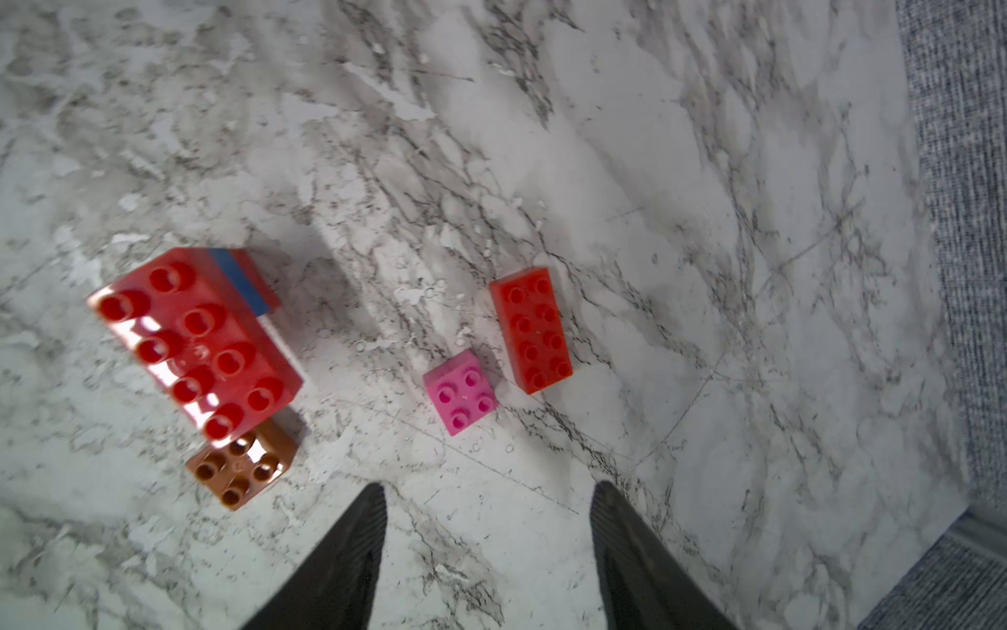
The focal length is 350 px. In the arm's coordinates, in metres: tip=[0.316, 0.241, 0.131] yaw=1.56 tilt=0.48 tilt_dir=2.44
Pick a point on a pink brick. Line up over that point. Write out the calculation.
Pink brick: at (459, 394)
Where the gripper would land: (434, 387)
Error right in the image ≈ 0.013 m
Error up in the image ≈ -0.004 m
Image right, in the arm's axes = (cos(yaw), sin(yaw)) = (cos(1.56), sin(1.56)) = (0.011, 1.000)
Image up, in the arm's axes = (-sin(yaw), cos(yaw)) = (-1.000, 0.011)
Move = error right * image right + error up * image up = 0.013 * (0.011, 1.000) + (-0.004) * (-1.000, 0.011) = (0.004, 0.013) m
New position = tip + move = (0.316, 0.241) + (0.004, 0.013) = (0.320, 0.254) m
Distance to move = sqrt(0.004^2 + 0.013^2) = 0.014 m
Lined up already (within 0.02 m)? 0.014 < 0.02, so yes
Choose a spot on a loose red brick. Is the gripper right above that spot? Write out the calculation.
Loose red brick: at (532, 329)
Where the gripper would land: (434, 387)
Error right in the image ≈ 0.055 m
Error up in the image ≈ 0.028 m
Image right, in the arm's axes = (cos(yaw), sin(yaw)) = (cos(1.56), sin(1.56)) = (0.011, 1.000)
Image up, in the arm's axes = (-sin(yaw), cos(yaw)) = (-1.000, 0.011)
Move = error right * image right + error up * image up = 0.055 * (0.011, 1.000) + 0.028 * (-1.000, 0.011) = (-0.027, 0.055) m
New position = tip + move = (0.316, 0.241) + (-0.027, 0.055) = (0.289, 0.296) m
Distance to move = sqrt((-0.027)^2 + 0.055^2) = 0.061 m
Lined up (within 0.02 m)? 0.061 >= 0.02, so no
